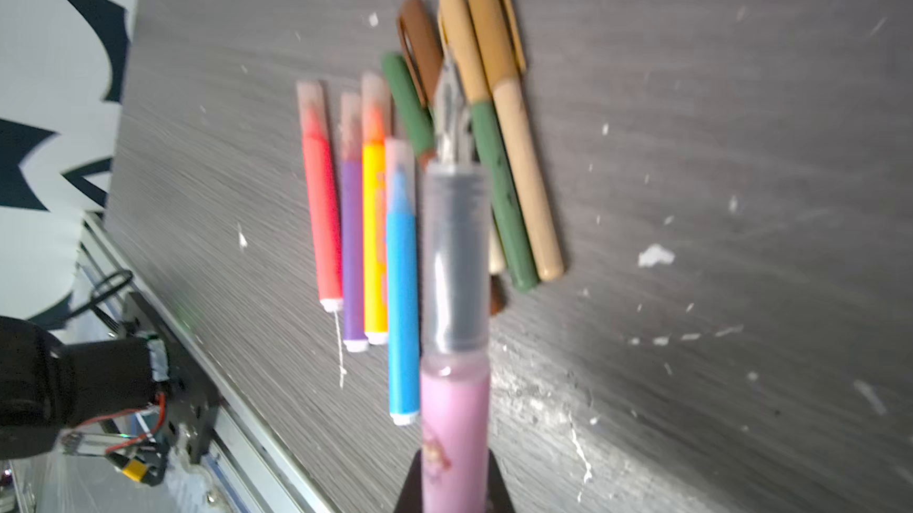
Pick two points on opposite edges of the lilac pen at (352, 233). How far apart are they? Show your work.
True span ≈ 13.4 cm
Edge pixels: (348, 93), (356, 352)
Span in the image = √((356 − 348)² + (352 − 93)²) = 259 px
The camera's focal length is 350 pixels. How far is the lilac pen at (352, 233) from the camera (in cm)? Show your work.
Depth = focal length × true span ÷ span in the image = 350 × 13.4 ÷ 259 = 18.1 cm
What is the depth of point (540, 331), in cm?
14.9
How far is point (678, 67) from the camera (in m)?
0.12
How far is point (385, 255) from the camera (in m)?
0.18
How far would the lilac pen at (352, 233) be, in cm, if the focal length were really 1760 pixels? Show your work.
Depth = focal length × true span ÷ span in the image = 1760 × 13.4 ÷ 259 = 91.1 cm
